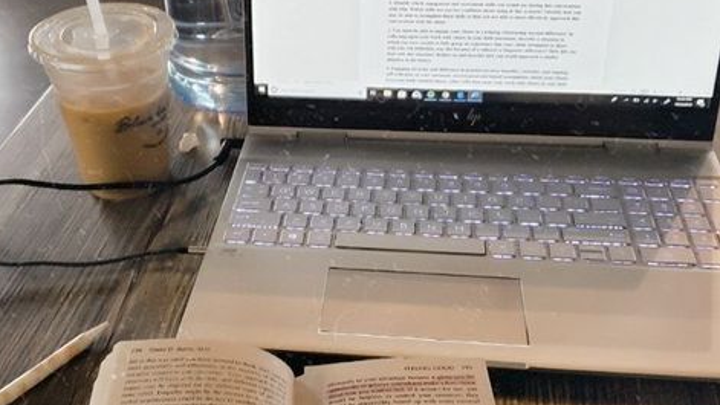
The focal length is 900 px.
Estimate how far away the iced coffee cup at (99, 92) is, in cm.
75.6
